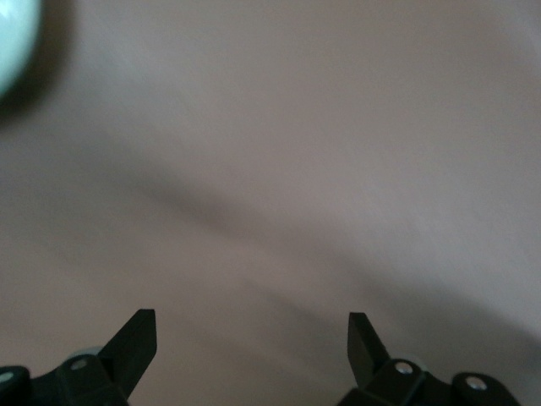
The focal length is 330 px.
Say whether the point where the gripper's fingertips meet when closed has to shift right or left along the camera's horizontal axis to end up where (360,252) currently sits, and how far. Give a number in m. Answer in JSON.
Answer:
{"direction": "right", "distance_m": 0.086}

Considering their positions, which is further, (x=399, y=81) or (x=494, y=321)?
(x=494, y=321)

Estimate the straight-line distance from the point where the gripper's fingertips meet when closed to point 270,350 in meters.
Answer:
0.145

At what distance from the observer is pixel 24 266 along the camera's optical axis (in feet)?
0.898

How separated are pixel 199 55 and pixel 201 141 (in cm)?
6.7

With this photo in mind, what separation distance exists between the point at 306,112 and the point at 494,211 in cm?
18.5

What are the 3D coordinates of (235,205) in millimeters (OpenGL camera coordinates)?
(-31, 1, -273)

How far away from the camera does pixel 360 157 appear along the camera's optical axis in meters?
0.272

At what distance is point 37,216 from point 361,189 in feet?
0.886

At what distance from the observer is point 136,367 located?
0.424 ft

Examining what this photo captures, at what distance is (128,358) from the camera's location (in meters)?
0.122

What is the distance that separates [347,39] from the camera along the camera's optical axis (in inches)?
10.17

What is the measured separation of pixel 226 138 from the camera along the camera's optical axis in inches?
10.45

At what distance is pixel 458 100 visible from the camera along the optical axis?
26.8 cm

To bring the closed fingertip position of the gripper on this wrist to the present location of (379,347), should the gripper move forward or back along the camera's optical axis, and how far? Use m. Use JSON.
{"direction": "back", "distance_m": 0.046}

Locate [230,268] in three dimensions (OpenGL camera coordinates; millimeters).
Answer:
(-37, -53, -281)

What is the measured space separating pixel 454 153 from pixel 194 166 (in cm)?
21.7

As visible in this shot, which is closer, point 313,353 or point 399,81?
point 399,81

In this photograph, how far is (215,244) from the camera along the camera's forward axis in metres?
0.277

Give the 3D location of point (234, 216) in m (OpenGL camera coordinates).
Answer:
(-0.032, -0.008, -0.274)

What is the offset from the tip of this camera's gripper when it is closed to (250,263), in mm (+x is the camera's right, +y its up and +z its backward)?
(-9, 14, -116)

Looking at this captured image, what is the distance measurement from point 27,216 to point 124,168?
91 mm

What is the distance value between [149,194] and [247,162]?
0.085 m

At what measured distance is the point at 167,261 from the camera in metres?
0.278

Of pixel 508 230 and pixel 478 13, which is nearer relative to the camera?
pixel 478 13
